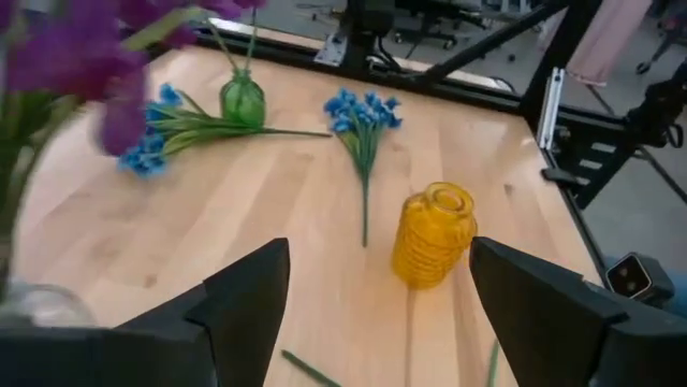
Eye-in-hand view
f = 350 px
Question: Starting from the current fingertip position, how should the arm move in the gripper frame to reach the green vase at 242,96? [cm]
Answer: You'd move 16.0 centimetres left, 2.1 centimetres up and 41.5 centimetres forward.

Question: How far in front of the end effector tip, along its axis, is the yellow vase at 437,225? [cm]
Answer: Estimated 18.5 centimetres.

Question: Is the yellow vase at 437,225 to the gripper's left or to its right?
Answer: Should be right.

